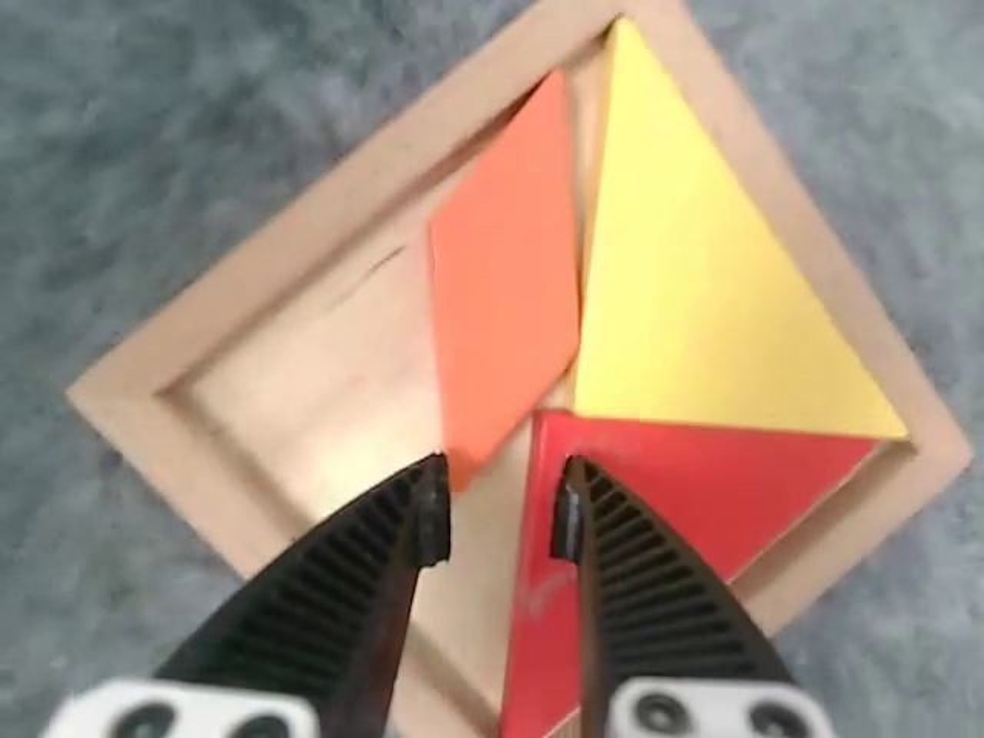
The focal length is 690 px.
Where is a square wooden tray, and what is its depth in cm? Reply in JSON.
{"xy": [140, 400], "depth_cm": 11.7}
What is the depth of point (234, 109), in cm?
12.1
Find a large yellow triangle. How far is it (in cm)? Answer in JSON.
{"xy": [708, 292], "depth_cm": 13.2}
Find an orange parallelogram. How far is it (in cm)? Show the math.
Position in the image: (508, 277)
Endpoints: (428, 284), (579, 277)
Size in pixels = √((579 − 428)² + (284 − 277)²) = 151 px
True size ≈ 2.8 cm
Distance from the camera = focal length × true size ÷ size in pixels = 690 × 2.8 ÷ 151 = 12.8 cm
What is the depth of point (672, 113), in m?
0.127
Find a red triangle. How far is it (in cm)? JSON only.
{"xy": [692, 491], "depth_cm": 13.6}
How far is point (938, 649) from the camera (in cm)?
15.5
